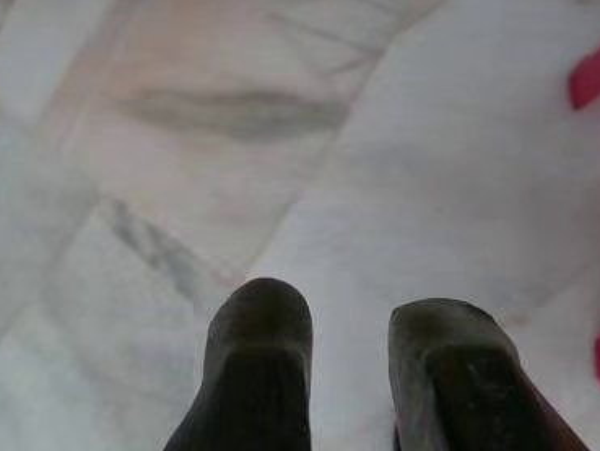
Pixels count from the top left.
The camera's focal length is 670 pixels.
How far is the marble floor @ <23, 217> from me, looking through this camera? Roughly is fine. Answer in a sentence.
The range from the camera to the marble floor @ <23, 217> is 77 cm.

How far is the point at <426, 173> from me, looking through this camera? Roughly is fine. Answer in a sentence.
The range from the camera to the point at <426, 173> is 69 cm.

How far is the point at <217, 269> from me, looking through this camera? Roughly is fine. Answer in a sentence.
The range from the camera to the point at <217, 269> is 70 cm.

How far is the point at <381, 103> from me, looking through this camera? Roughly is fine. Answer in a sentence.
The range from the camera to the point at <381, 103> is 71 cm.

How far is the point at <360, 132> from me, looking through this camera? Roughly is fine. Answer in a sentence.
The range from the camera to the point at <360, 132> is 71 cm.

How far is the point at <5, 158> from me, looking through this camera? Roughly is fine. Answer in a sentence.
The range from the camera to the point at <5, 158> is 80 cm.

